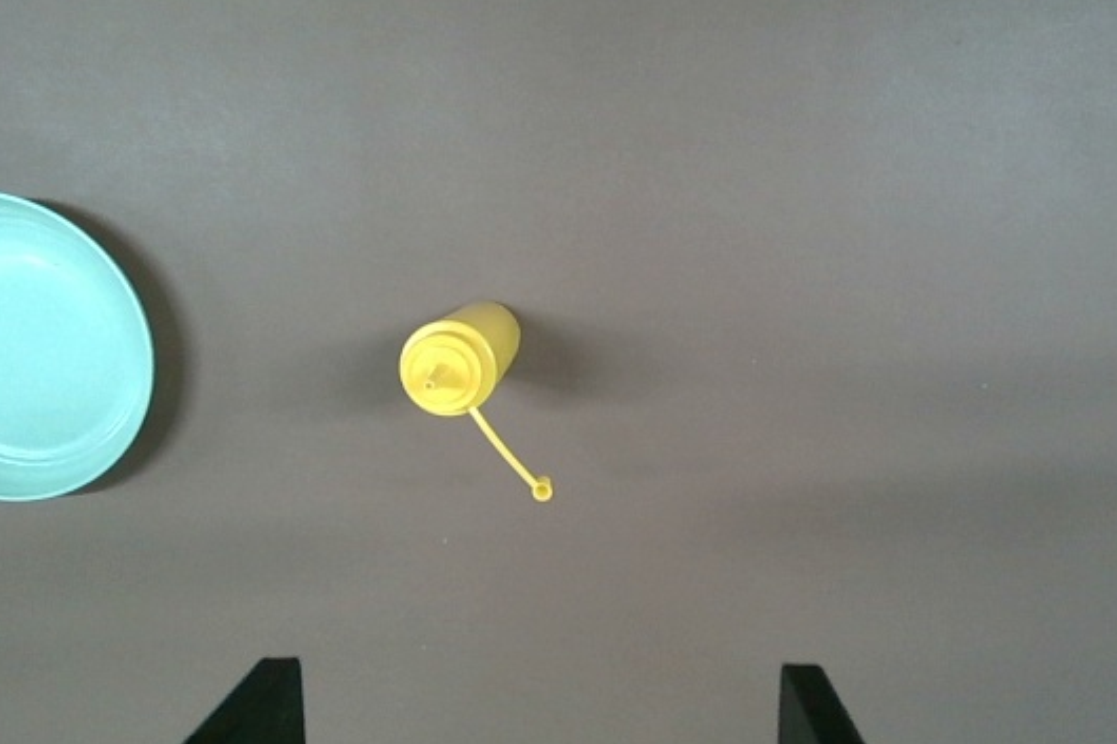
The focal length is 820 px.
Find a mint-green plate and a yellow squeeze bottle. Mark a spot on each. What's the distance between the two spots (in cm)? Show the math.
Mint-green plate: pixel (36, 340), depth ≈ 52.8 cm
Yellow squeeze bottle: pixel (454, 361), depth ≈ 39.0 cm
Offset across the image ≈ 29.9 cm
Depth offset = 52.8 - 39.0 = 13.8 cm
Total distance = sqrt(offset across the image^2 + depth offset^2) = sqrt(29.9^2 + 13.8^2) = 32.9 cm
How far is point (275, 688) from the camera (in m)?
0.136
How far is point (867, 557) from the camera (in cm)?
56.7
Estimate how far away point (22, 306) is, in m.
0.524
